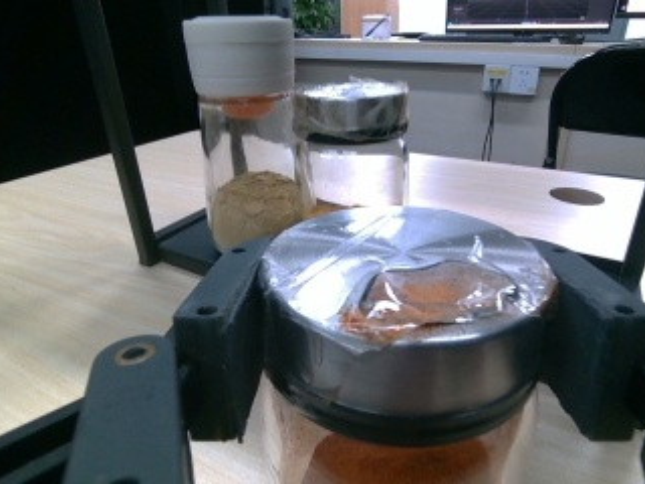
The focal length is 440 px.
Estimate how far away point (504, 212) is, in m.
0.447
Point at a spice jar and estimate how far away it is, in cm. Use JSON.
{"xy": [412, 293], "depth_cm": 7.6}
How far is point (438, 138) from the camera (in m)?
1.678
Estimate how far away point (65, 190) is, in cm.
52.0
